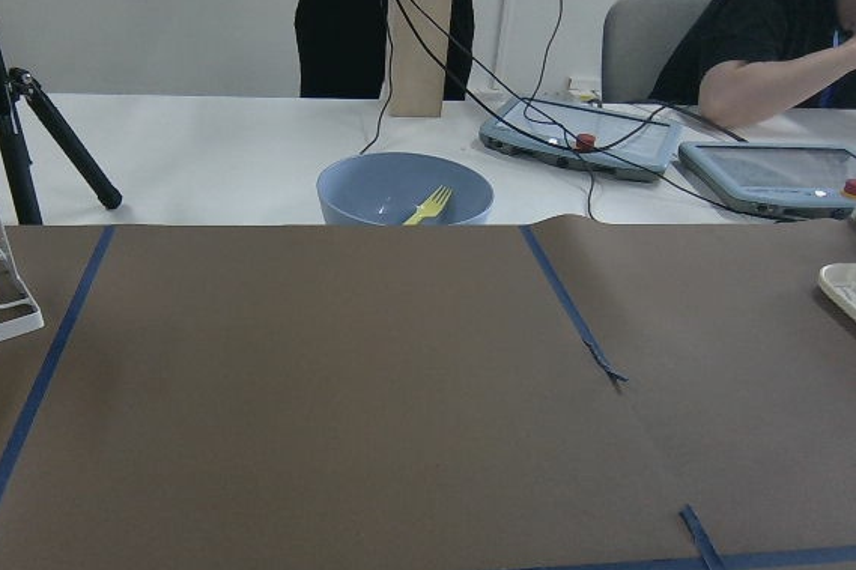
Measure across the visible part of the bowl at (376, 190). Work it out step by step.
Real size ≈ 19.4 cm
Opposite edges: (318, 188), (491, 188)
Size in the image = 491 - 318 = 173 px
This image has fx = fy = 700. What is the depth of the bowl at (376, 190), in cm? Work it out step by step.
Depth = focal length * real size / size in the image = 700 * 19.4 / 173 = 78.5 cm
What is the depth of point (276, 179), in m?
0.991
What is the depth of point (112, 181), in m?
0.956
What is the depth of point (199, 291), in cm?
57.1
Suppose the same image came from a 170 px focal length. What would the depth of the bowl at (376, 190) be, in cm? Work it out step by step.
Depth = focal length * real size / size in the image = 170 * 19.4 / 173 = 19.1 cm
